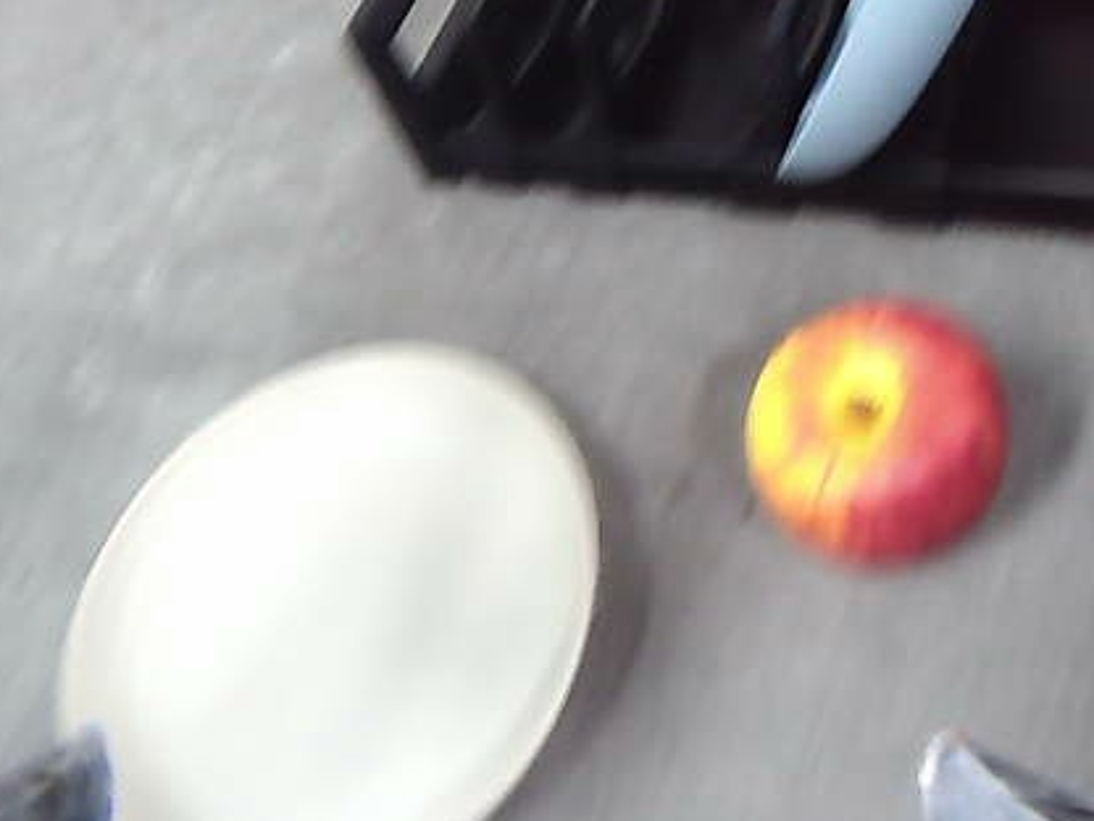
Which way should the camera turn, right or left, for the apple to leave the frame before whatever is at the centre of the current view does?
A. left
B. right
A
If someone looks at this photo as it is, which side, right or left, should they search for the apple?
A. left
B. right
B
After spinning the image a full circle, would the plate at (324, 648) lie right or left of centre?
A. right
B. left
B
